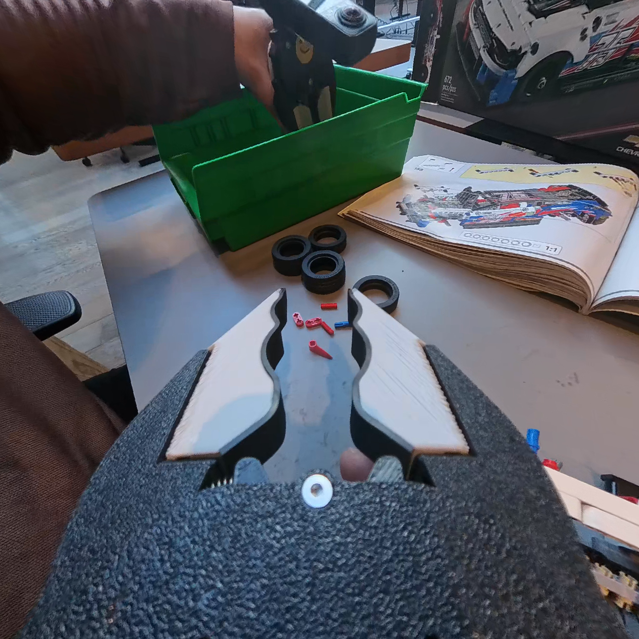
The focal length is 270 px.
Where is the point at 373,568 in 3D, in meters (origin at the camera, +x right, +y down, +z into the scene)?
(0.009, 0.039, 0.042)

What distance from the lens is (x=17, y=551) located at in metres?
0.152

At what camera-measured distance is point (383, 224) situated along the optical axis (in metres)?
0.308

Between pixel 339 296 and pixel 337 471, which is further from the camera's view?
pixel 339 296

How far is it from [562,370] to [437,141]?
417 millimetres

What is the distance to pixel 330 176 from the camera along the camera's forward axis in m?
0.317

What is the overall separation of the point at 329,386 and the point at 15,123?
38.5cm

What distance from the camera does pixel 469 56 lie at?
1.510 ft

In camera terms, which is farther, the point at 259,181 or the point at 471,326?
the point at 259,181

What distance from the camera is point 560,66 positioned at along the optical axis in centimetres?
37.2

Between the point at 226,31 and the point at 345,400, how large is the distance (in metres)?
0.390

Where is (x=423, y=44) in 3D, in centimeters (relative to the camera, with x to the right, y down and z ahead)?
(19.7, -52.0, 50.6)

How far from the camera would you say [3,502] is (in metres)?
0.159

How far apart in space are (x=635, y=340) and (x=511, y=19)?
0.496 metres

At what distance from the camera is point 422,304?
0.249 metres

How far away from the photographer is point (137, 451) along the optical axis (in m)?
0.062

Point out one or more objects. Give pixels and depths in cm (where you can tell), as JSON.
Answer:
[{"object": "table", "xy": [484, 345], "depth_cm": 21.7}, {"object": "black tyres", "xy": [323, 271]}]

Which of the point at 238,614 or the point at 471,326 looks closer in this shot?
the point at 238,614
